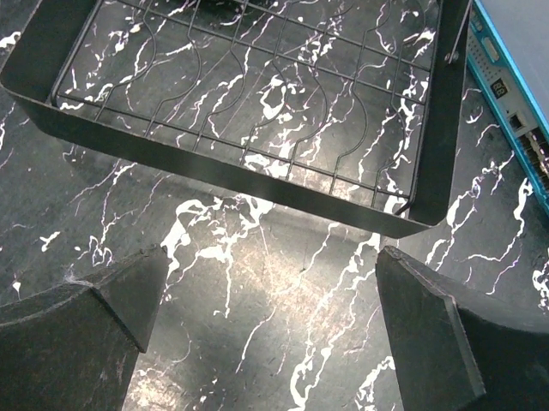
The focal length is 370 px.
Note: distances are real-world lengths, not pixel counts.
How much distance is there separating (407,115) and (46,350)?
336 millimetres

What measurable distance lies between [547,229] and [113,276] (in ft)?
1.260

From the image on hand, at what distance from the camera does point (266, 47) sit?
0.333 metres

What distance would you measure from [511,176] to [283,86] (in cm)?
23.4

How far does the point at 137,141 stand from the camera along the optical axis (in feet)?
0.736

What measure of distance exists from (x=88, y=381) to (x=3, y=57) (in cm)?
29.7

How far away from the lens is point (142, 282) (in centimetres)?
12.6

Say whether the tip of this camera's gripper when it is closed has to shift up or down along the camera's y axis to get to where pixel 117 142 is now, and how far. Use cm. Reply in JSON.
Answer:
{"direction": "up", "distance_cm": 5.8}

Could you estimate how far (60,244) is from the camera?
26.4cm

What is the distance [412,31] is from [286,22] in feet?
0.429

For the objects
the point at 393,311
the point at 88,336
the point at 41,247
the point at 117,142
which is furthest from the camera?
the point at 41,247

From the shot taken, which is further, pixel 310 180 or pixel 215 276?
pixel 310 180

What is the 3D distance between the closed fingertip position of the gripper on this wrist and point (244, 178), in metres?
0.101

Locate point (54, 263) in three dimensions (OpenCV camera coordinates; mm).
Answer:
(-151, 40, 260)

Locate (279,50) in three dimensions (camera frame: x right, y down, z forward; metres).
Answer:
(0.005, -0.140, 0.335)

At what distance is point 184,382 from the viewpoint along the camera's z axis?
0.838ft

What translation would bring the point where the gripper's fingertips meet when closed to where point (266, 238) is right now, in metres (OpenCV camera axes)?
(-0.004, 0.007, 0.141)

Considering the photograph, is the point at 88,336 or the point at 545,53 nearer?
the point at 88,336

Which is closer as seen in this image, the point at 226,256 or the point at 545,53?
the point at 226,256

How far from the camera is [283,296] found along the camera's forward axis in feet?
0.923

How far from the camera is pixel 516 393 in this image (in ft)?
0.194

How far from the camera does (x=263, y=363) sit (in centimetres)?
26.7

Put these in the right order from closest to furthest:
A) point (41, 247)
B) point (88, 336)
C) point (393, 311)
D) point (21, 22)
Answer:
point (88, 336) → point (393, 311) → point (41, 247) → point (21, 22)

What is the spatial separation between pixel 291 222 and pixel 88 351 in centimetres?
21.4

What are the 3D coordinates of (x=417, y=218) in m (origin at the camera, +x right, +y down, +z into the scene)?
(0.113, 0.011, 0.289)

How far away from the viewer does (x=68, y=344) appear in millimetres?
84

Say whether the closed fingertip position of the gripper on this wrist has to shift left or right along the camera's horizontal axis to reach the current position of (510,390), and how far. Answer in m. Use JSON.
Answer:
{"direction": "right", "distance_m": 0.042}
